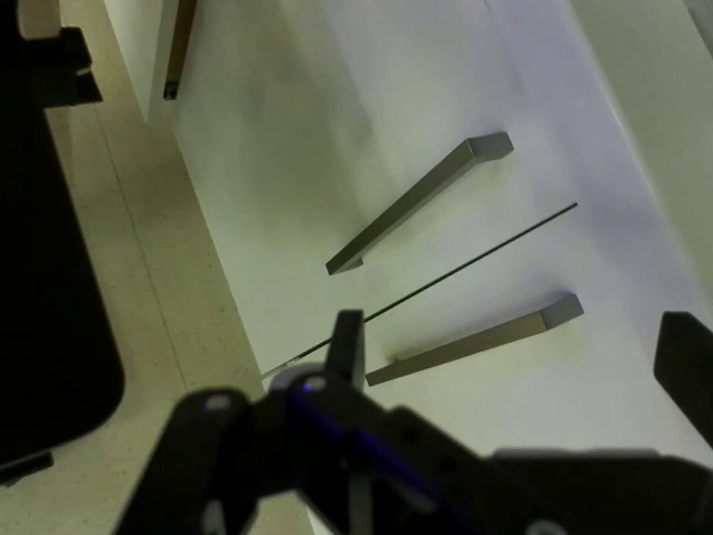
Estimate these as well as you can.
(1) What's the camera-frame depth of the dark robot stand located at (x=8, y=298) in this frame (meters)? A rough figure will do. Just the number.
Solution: 0.23
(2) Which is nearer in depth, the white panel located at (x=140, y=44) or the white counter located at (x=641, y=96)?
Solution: white counter
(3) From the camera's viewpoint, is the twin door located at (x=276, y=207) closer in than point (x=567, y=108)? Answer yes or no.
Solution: no
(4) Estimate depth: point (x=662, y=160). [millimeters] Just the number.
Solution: 232
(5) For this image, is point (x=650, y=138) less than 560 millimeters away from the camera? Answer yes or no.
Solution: yes
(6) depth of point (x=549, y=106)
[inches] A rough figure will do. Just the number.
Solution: 10
